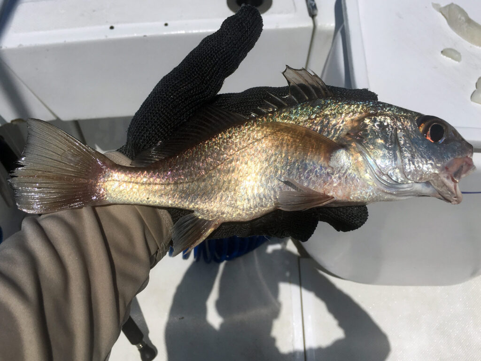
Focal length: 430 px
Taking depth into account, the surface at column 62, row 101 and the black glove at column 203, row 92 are 18.0cm apart.
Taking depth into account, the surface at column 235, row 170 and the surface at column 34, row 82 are 23.9cm apart.
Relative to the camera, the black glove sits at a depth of 31.1cm.
